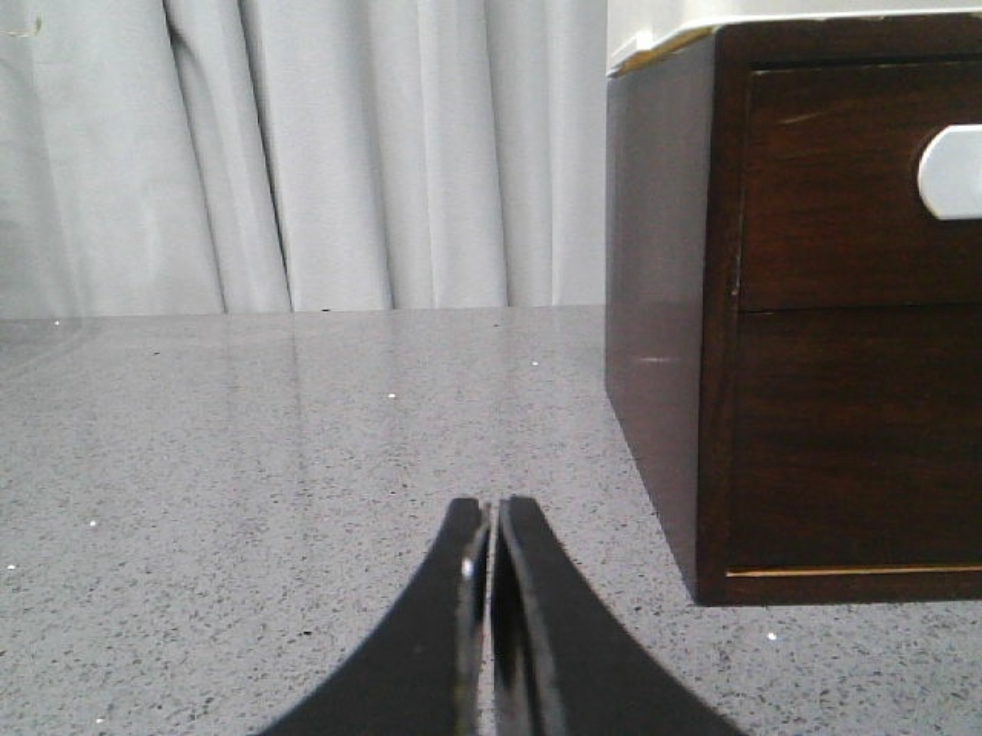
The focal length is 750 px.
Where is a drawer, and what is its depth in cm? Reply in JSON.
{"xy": [840, 230], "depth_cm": 25.6}
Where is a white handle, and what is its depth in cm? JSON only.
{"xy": [949, 172], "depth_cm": 24.6}
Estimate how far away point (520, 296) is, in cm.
79.0
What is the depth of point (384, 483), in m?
0.406
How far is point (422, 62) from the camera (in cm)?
70.3
